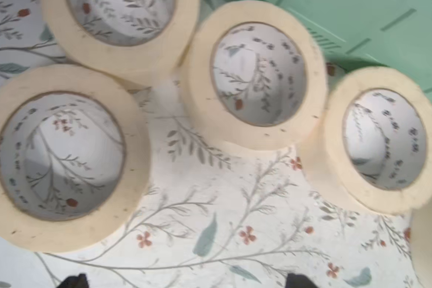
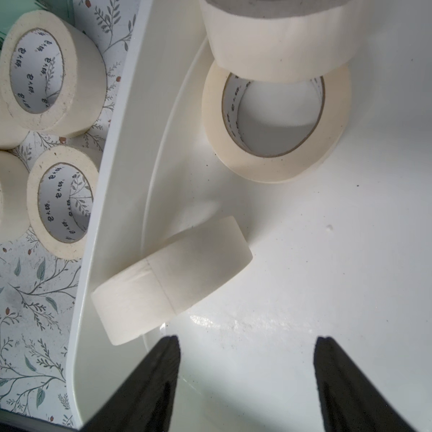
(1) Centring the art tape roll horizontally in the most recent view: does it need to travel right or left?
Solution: right
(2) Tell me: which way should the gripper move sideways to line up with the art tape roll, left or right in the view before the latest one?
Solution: left
